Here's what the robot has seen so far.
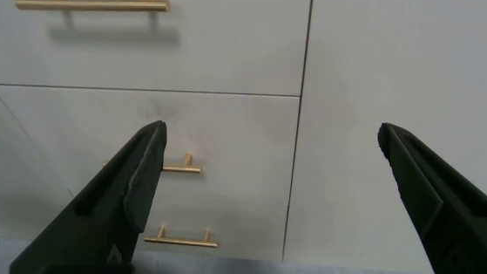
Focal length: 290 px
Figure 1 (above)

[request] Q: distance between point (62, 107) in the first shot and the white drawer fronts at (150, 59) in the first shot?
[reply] 15.2 centimetres
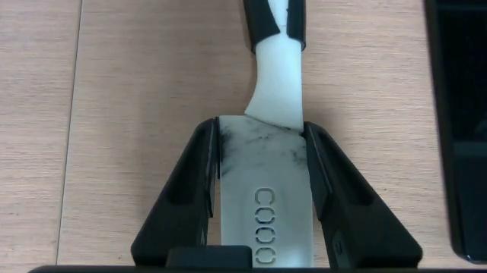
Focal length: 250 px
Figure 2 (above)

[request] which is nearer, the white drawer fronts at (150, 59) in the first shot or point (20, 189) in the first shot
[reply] the white drawer fronts at (150, 59) in the first shot
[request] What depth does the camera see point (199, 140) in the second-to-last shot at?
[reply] 37.6 centimetres
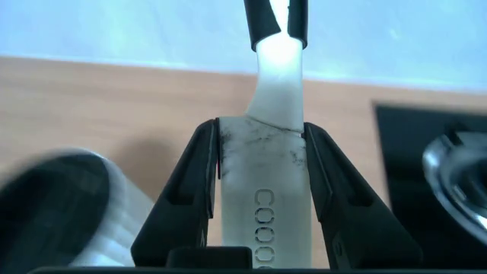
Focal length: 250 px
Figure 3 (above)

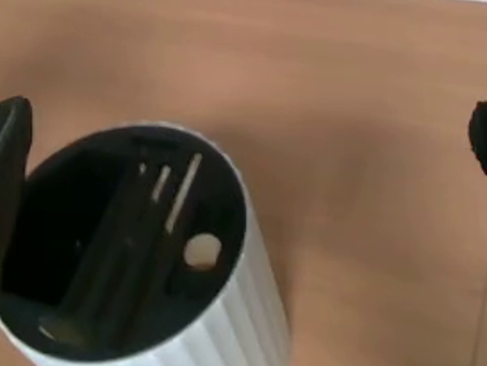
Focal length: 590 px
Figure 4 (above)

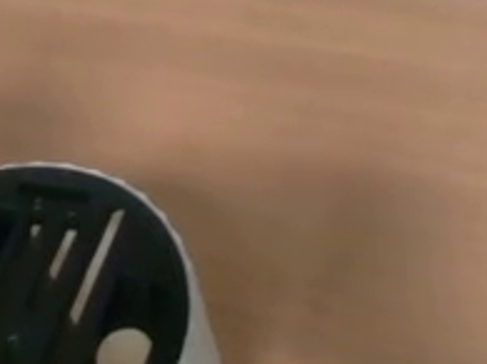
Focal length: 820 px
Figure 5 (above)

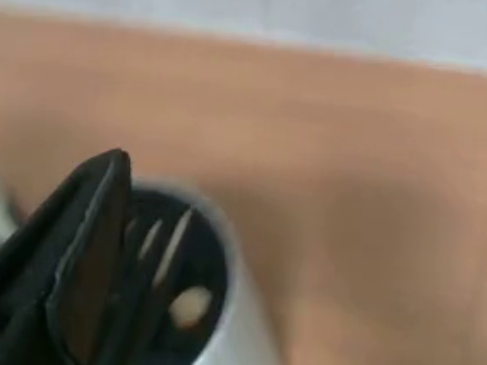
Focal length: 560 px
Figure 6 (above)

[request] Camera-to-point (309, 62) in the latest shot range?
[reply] 72.4 centimetres
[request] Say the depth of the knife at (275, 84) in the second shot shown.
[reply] 13.1 centimetres
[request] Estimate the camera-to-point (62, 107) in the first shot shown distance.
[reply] 36.4 centimetres
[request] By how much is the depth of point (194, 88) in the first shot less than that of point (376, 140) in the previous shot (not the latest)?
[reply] 29.6 centimetres
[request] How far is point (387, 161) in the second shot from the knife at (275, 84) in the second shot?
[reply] 7.6 centimetres
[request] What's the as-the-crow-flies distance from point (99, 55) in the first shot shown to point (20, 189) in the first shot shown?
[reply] 37.7 centimetres
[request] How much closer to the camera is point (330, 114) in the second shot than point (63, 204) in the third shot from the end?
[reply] 19.9 centimetres
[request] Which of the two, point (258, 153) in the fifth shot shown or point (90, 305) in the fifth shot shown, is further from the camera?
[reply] point (258, 153) in the fifth shot shown
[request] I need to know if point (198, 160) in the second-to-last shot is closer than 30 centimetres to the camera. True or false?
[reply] false
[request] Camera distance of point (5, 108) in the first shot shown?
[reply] 37.8 centimetres
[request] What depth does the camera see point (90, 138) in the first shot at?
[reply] 39.8 centimetres
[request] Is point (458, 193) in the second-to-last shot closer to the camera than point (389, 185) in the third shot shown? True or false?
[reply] false
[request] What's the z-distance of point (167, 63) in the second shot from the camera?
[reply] 14.5 centimetres
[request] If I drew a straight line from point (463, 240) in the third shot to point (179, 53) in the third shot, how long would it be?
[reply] 66.8 centimetres
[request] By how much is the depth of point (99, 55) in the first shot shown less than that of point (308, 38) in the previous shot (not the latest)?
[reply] 36.5 centimetres
